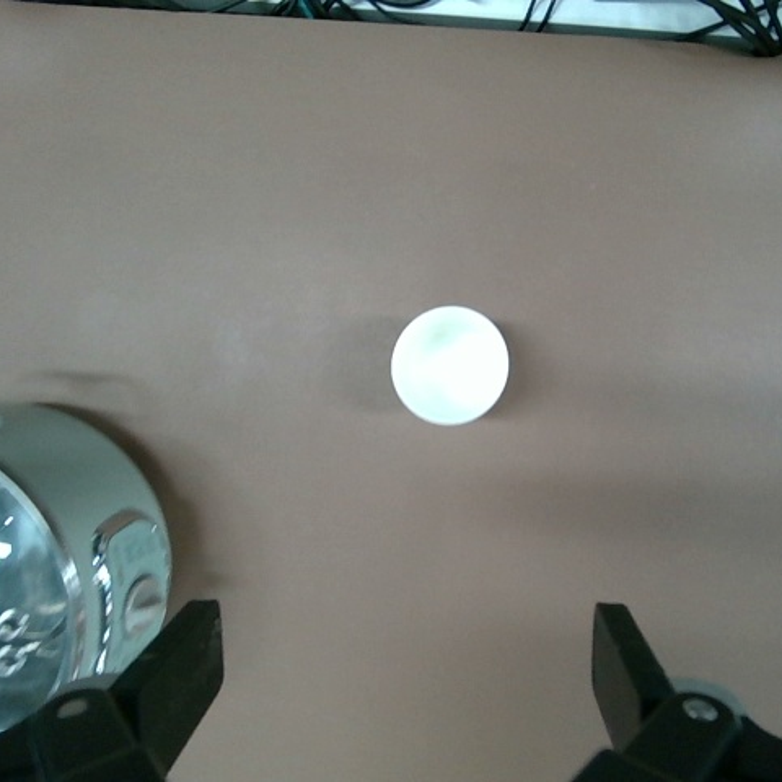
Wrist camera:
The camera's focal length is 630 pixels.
In this image, how far are the gripper's fingertips from the kettle at (10,562) in inches? Answer: 17
